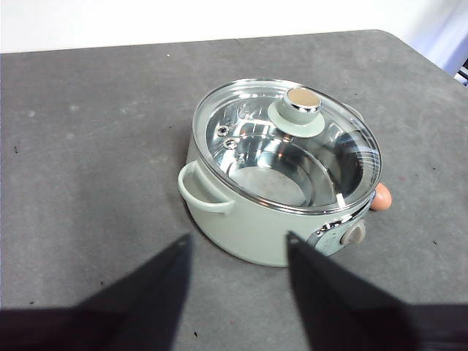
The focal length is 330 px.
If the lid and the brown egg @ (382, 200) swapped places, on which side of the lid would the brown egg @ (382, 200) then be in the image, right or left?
left

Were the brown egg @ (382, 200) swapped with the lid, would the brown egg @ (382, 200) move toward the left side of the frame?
yes

